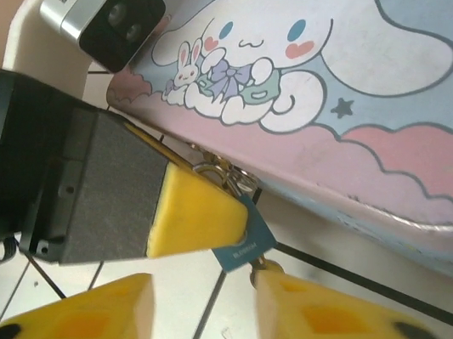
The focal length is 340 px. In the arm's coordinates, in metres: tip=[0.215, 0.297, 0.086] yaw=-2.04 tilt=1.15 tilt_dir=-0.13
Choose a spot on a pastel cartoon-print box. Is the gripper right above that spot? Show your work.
Pastel cartoon-print box: at (335, 69)
Where the gripper would land: (212, 291)
Offset right in the image ≈ 0.049 m
Offset up in the image ≈ 0.055 m
Image right, in the arm's axes = (cos(yaw), sin(yaw)) = (cos(-2.04), sin(-2.04)) = (-0.452, -0.892)
Image up, in the arm's axes = (-sin(yaw), cos(yaw)) = (0.892, -0.452)
Move = offset right × image right + offset up × image up = 0.049 × (-0.452, -0.892) + 0.055 × (0.892, -0.452) = (0.027, -0.069) m
New position = tip + move = (0.215, 0.297) + (0.027, -0.069) = (0.242, 0.228) m
Length of the move = √(0.027² + (-0.069)²) = 0.074 m
Lined up (within 0.02 m)? 0.074 ≥ 0.02, so no
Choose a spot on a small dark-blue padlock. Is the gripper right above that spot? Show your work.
Small dark-blue padlock: at (237, 248)
Where the gripper would land: (212, 291)
Offset right in the image ≈ -0.011 m, ignoring height (the point only appears right of the landing spot because of the viewpoint)
Offset up in the image ≈ 0.025 m
Image right, in the arm's axes = (cos(yaw), sin(yaw)) = (cos(-2.04), sin(-2.04)) = (-0.452, -0.892)
Image up, in the arm's axes = (-sin(yaw), cos(yaw)) = (0.892, -0.452)
Move = offset right × image right + offset up × image up = -0.011 × (-0.452, -0.892) + 0.025 × (0.892, -0.452) = (0.027, -0.001) m
New position = tip + move = (0.215, 0.297) + (0.027, -0.001) = (0.242, 0.296) m
Length of the move = √(0.027² + (-0.001)²) = 0.027 m
Lined up (within 0.02 m)? 0.027 ≥ 0.02, so no
